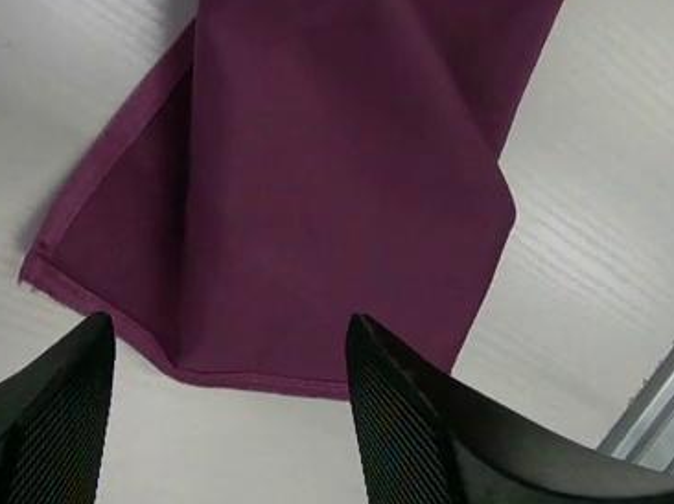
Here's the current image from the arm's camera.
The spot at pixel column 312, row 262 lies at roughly 24.1 centimeters from the camera.
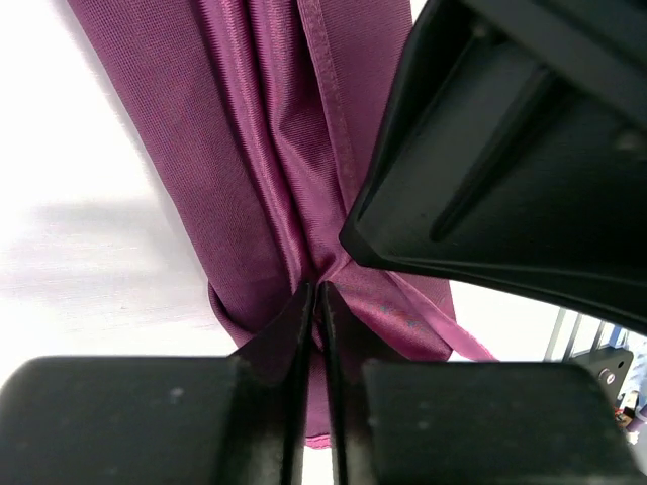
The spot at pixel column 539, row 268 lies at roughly 7.5 centimeters from the camera.
